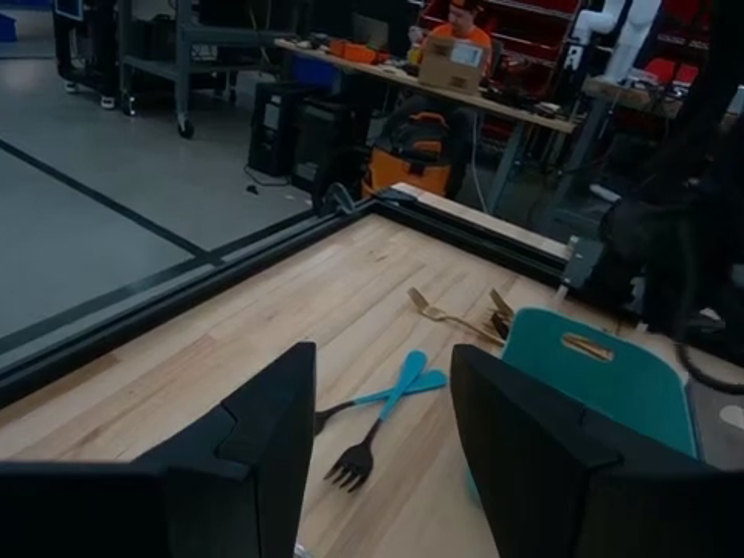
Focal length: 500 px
Query: Give me the in-plane correction for aiming the gripper at the fork @ 352,467. (in millimetres)
Result: 5 millimetres to the left, then 205 millimetres down.
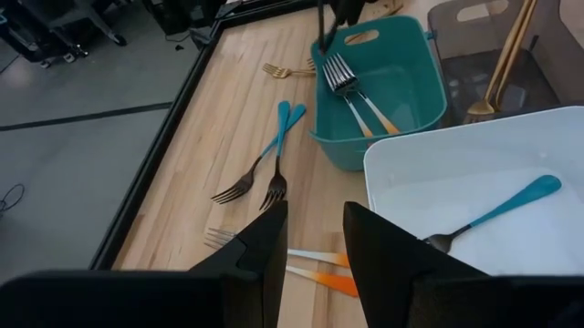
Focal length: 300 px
Query: Give me the in-plane correction for aiming the gripper at the teal tray @ 390,60. (in millimetres)
Result: 132 millimetres to the right, then 55 millimetres up.
